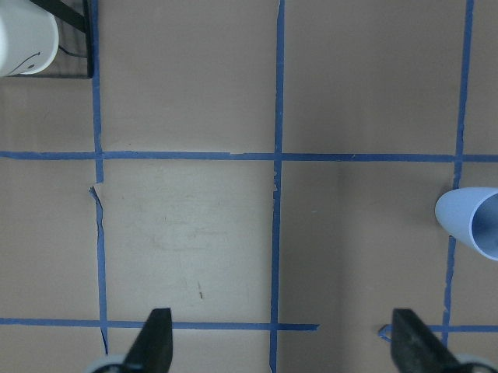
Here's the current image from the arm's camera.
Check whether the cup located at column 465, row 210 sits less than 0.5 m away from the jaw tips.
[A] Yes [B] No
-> A
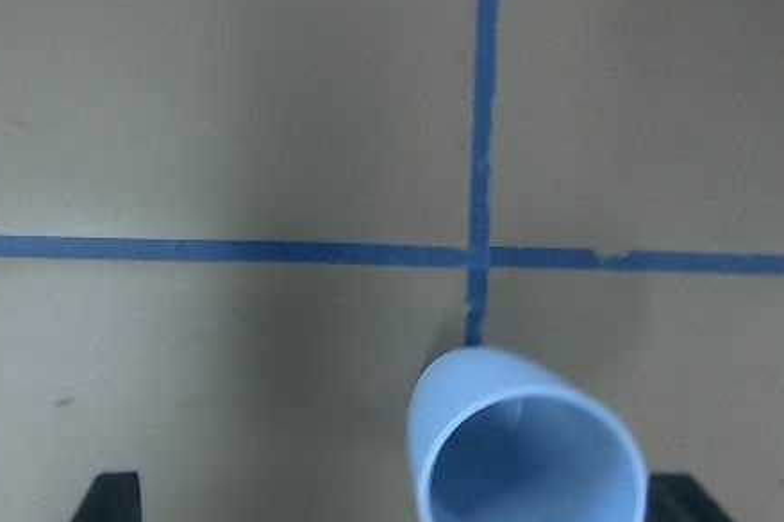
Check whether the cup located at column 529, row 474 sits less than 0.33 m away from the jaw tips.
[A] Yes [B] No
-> A
